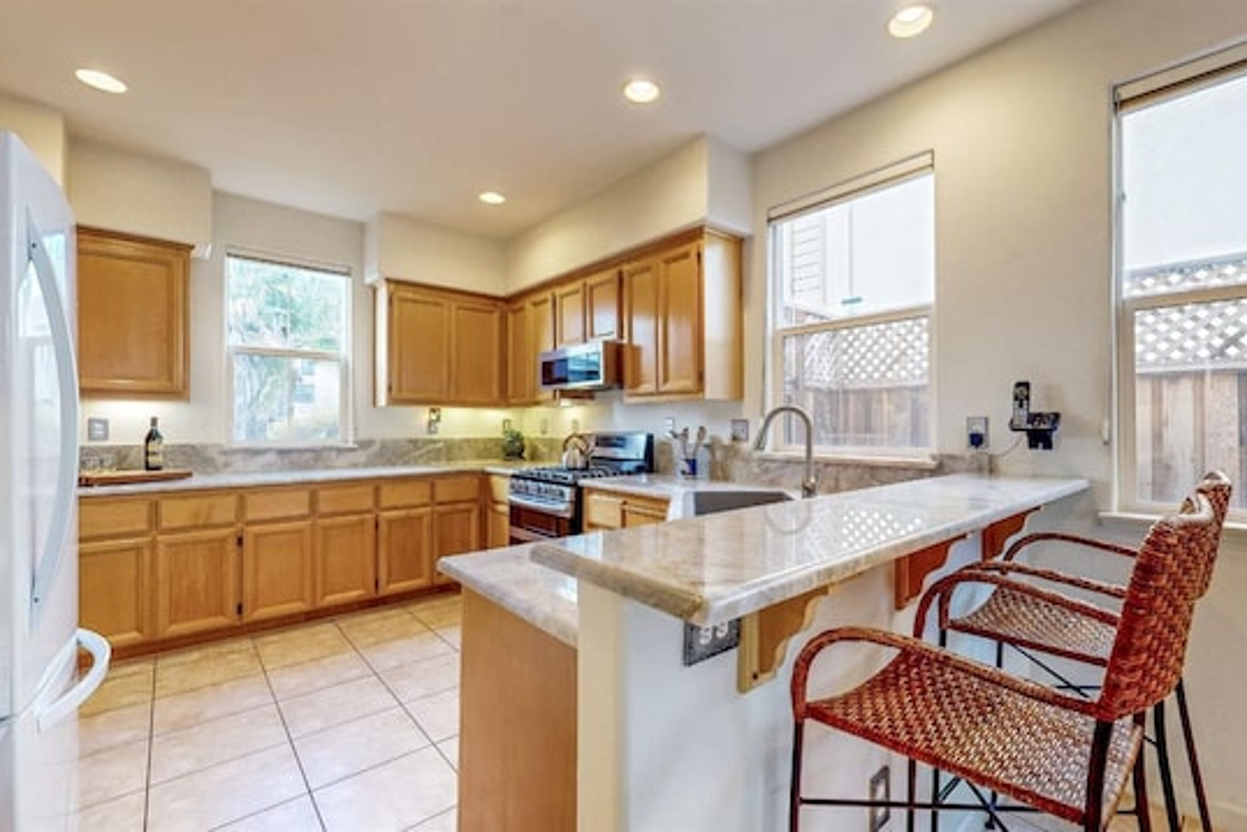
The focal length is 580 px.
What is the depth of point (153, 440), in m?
3.428
